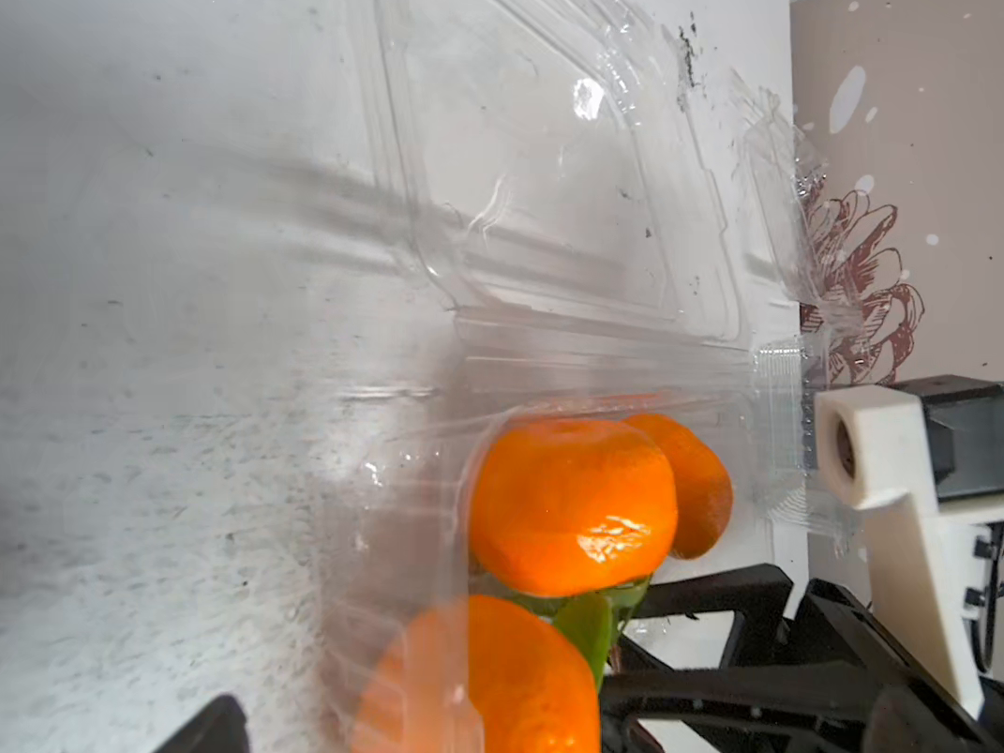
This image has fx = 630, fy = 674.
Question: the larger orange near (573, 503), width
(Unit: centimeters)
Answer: ~6.0 centimeters

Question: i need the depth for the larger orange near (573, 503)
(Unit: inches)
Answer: ~6.6 inches

